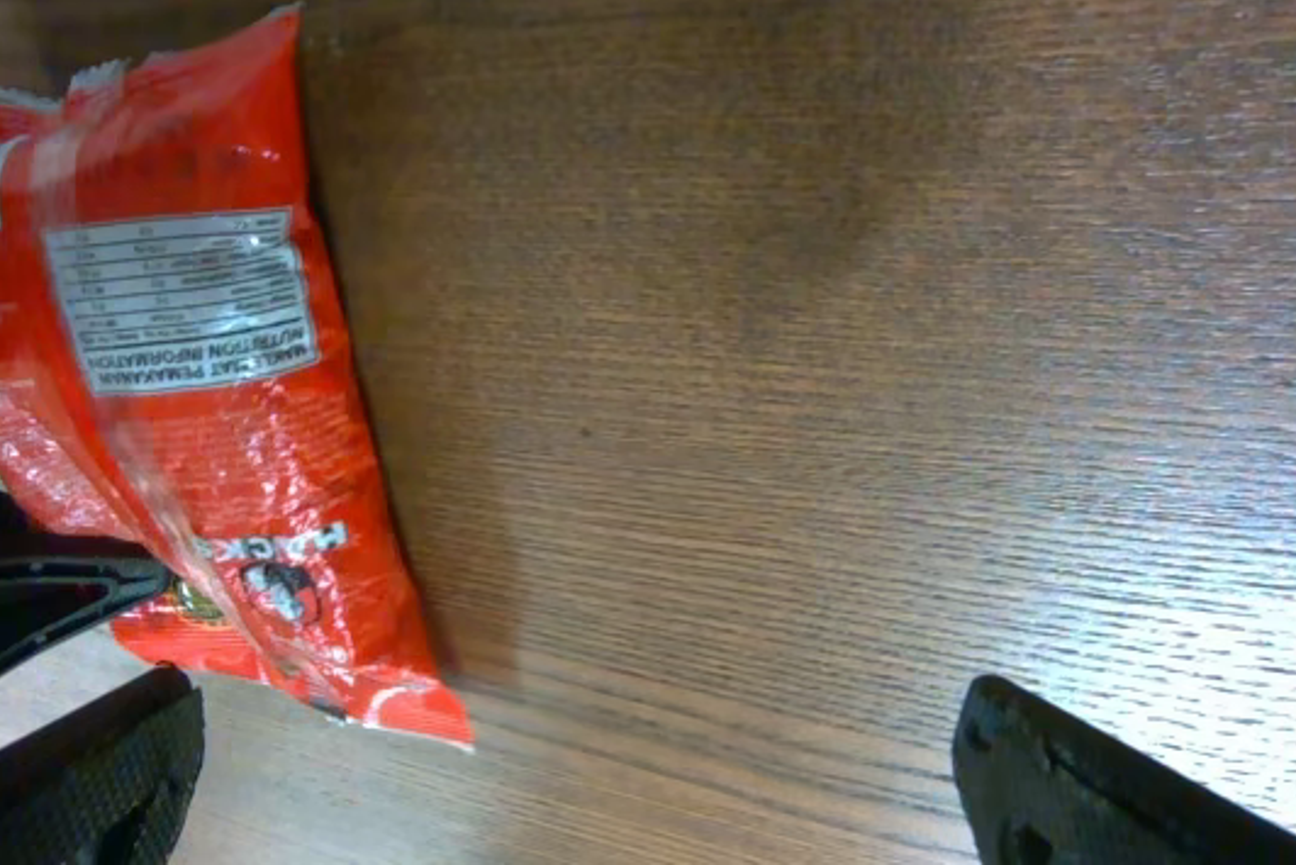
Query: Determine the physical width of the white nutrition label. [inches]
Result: About 1.8 inches.
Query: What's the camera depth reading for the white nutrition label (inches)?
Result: About 5.9 inches.
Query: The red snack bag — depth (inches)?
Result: About 5.8 inches.
